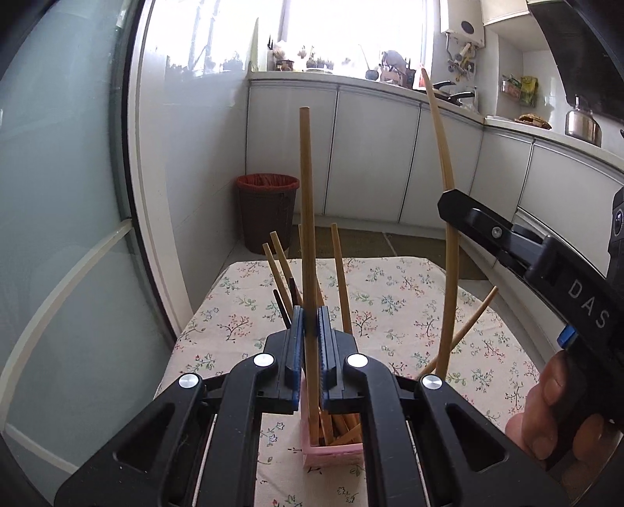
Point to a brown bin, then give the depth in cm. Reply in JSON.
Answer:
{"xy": [267, 210], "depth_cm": 89.9}

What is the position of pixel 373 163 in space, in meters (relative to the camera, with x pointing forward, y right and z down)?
(1.067, 0.294, -0.438)

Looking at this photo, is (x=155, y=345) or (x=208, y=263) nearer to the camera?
(x=155, y=345)

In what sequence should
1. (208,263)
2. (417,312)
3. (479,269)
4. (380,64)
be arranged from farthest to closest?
(380,64), (479,269), (208,263), (417,312)

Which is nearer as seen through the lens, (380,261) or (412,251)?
(380,261)

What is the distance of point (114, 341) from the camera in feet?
0.619

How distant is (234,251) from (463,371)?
3.135ft

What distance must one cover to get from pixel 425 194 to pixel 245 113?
3.195 feet

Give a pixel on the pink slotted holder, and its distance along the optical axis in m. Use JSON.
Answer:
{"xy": [334, 454], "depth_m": 0.136}

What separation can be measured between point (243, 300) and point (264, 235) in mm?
594

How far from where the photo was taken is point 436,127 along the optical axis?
12.2 centimetres

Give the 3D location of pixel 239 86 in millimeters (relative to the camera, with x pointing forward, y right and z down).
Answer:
(762, -293, -682)

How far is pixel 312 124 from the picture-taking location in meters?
0.974

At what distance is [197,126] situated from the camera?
0.536 m

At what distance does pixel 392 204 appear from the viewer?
1177 mm

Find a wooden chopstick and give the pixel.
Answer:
[307, 218]

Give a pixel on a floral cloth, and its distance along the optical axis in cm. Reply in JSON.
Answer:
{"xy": [394, 307], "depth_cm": 41.1}

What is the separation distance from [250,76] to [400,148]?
776 millimetres

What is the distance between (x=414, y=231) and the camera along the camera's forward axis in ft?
4.139

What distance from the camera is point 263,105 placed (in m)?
0.923

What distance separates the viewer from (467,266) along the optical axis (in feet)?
3.519
